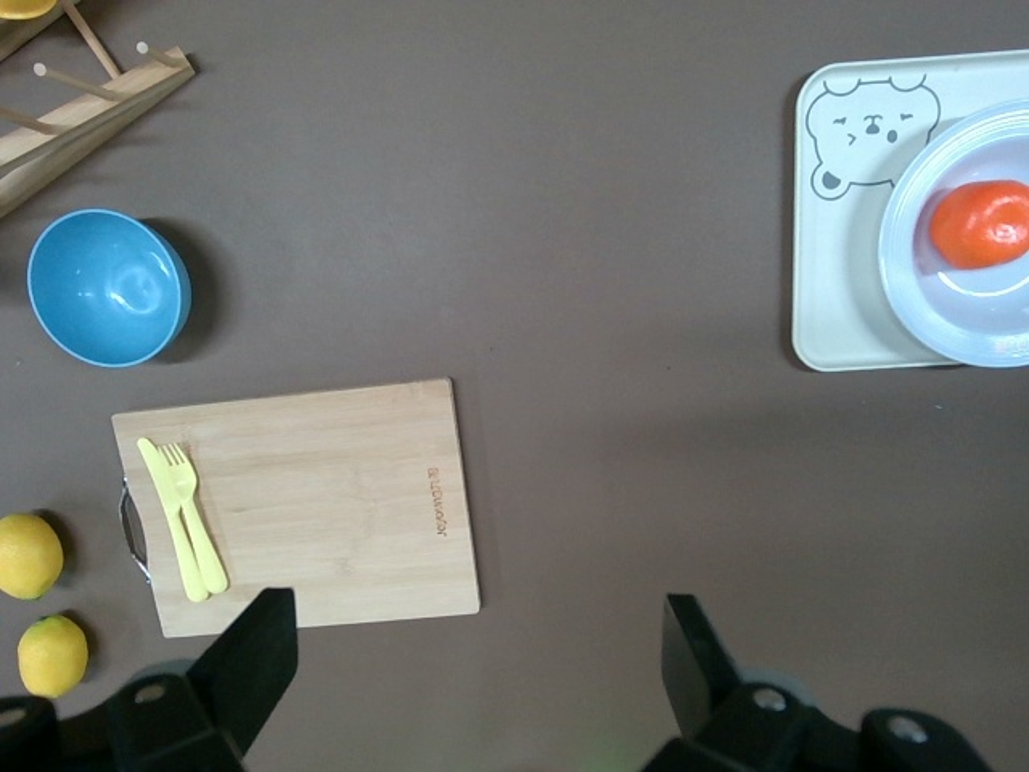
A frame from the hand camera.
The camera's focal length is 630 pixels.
If the lemon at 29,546 were slid straight up to the top edge of the photo, would it still be in the left half?

yes

Which side of the orange at 981,221, left or right in the camera view, faces away from the lemon?

right

To hold on to the orange at 981,221 with a single half-width crop, which side should I cut away, right or left?

left

